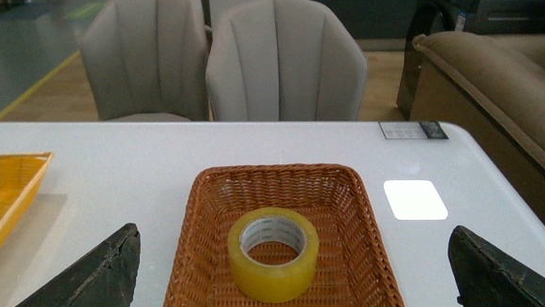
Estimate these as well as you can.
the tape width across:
10 centimetres
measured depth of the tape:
42 centimetres
